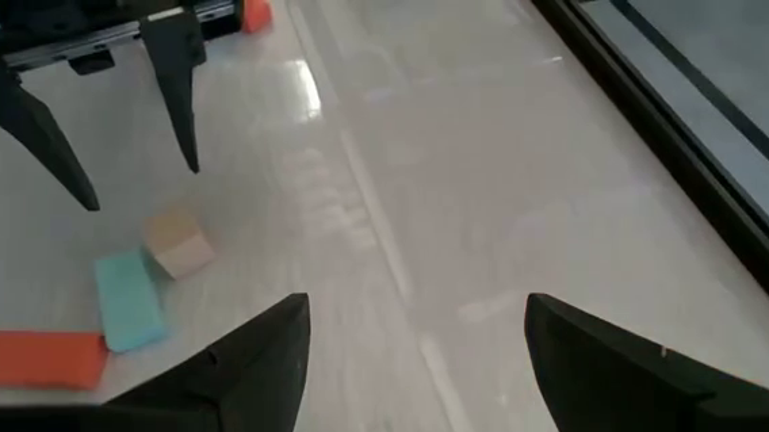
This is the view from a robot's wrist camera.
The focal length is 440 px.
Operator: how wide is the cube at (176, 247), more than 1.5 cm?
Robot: Yep.
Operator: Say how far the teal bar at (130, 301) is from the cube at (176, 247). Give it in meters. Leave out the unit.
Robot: 0.043
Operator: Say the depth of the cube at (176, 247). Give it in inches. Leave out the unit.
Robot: 10.4
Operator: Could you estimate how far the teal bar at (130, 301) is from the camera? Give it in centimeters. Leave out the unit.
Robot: 26.3
